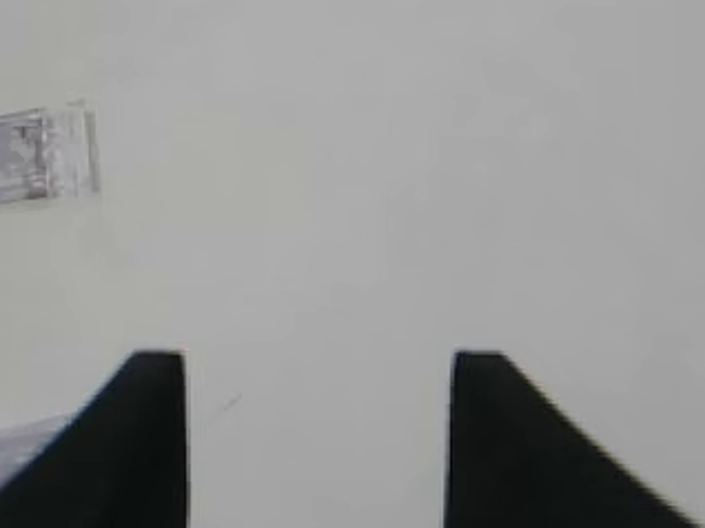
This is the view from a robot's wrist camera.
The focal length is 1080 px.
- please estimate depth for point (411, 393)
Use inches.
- It's 12.6 in away.
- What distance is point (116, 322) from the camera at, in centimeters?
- Its depth is about 32.5 cm.
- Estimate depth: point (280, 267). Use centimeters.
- About 34.0 cm from the camera.
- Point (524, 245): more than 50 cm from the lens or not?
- Nope
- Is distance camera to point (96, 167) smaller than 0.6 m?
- Yep
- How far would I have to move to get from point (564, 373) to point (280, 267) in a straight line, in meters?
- Roughly 0.092 m.
